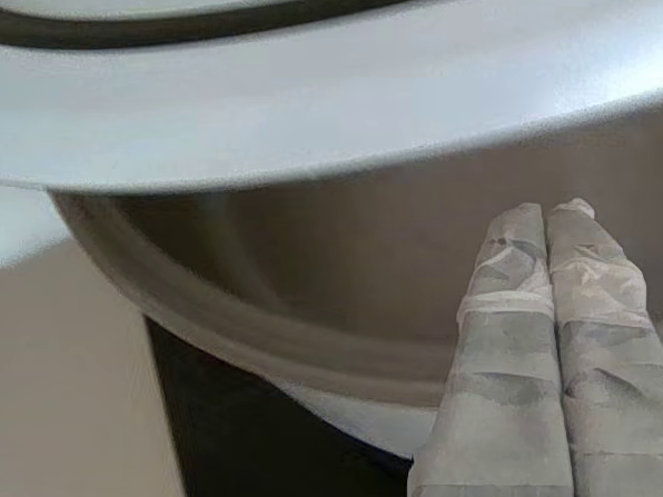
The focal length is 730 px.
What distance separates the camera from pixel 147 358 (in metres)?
0.331

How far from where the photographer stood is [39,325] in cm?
36.1

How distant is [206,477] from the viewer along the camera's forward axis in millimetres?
293

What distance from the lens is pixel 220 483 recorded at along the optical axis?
0.290m

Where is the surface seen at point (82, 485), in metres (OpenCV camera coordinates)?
(-0.096, 0.095, 0.311)

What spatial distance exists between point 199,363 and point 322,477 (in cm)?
7.7

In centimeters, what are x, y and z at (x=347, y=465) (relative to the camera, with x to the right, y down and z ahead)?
(0.7, 8.2, 27.5)

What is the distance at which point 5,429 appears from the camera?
0.338 metres

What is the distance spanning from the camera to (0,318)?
37.1 cm

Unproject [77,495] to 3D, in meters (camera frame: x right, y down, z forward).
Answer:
(-0.098, 0.098, 0.310)

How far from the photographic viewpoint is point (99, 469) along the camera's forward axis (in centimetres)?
31.2

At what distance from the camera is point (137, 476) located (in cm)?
30.4

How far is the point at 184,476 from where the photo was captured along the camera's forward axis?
0.974 feet
